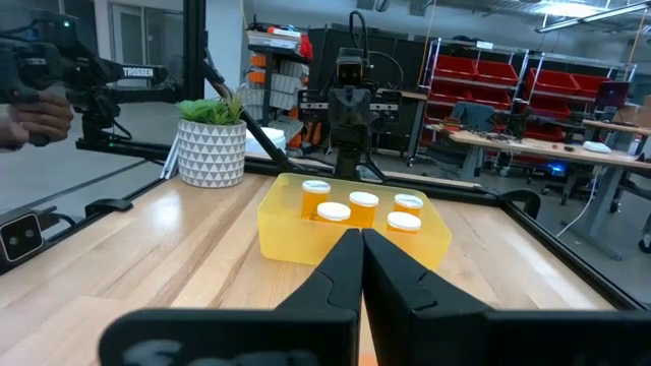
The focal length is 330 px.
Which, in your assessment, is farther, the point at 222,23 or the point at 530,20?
the point at 530,20

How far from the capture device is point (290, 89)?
279.8cm

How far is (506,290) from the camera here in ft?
1.420

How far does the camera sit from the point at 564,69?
13.130ft

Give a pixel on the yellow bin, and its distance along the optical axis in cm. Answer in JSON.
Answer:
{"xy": [295, 238], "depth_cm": 41.5}

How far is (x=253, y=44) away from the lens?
267.1 centimetres

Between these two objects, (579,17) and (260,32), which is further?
(579,17)

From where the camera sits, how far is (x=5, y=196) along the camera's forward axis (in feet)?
7.316

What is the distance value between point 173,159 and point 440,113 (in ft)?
13.588

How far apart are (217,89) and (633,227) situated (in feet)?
13.615

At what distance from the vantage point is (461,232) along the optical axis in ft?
1.967

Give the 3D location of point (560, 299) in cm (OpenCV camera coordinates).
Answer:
(30.8, 15.1, 42.8)

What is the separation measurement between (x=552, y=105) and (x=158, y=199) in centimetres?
443.4

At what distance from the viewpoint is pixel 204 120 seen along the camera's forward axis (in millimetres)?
621

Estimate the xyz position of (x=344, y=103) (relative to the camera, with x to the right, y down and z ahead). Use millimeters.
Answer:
(27, -129, 522)

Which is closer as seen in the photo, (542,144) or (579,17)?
(542,144)

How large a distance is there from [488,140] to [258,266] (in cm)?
246.3

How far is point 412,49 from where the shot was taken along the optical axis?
4317 millimetres
